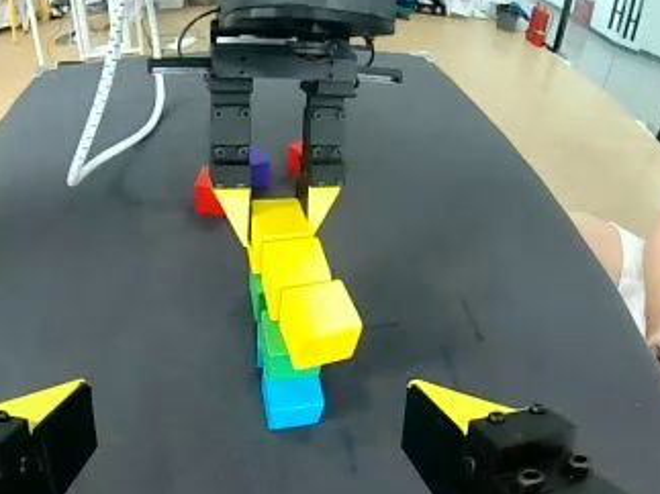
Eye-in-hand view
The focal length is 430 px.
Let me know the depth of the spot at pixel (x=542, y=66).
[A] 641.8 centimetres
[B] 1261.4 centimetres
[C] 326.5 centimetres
C
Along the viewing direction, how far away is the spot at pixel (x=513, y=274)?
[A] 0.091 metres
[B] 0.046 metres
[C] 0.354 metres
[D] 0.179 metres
C
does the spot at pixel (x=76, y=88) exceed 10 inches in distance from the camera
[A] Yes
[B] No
A
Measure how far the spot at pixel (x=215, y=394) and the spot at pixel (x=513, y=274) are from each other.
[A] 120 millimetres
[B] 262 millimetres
B
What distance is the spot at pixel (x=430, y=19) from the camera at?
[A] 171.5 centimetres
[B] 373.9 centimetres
B
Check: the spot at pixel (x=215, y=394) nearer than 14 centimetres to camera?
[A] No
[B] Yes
A
